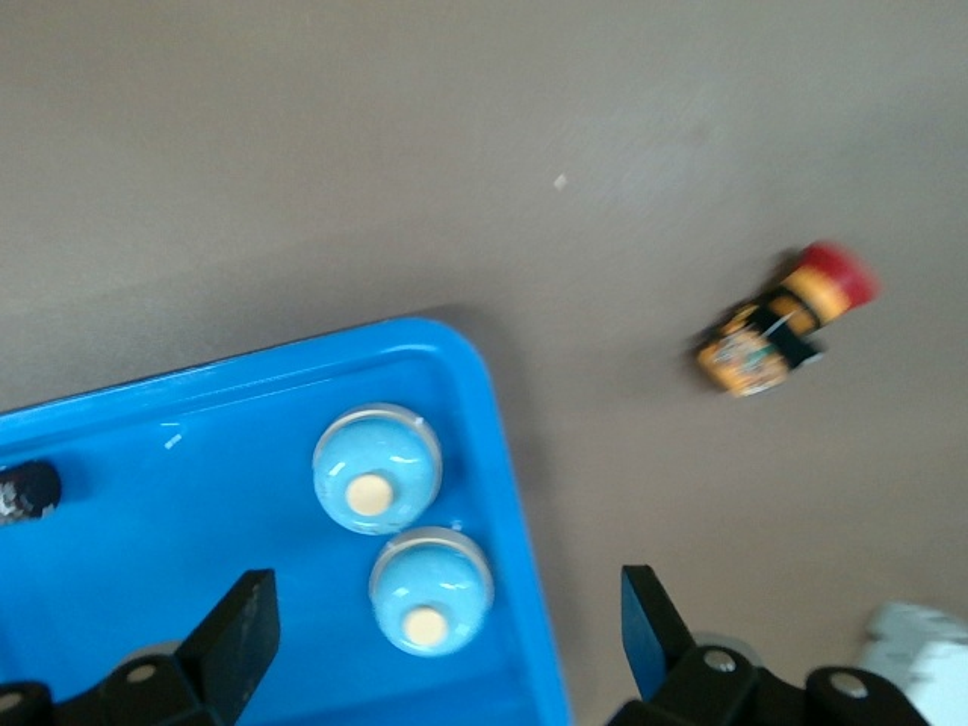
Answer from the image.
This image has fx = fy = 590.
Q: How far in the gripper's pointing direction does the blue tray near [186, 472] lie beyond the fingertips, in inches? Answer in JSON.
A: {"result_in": 6}
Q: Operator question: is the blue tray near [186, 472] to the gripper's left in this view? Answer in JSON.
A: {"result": true}
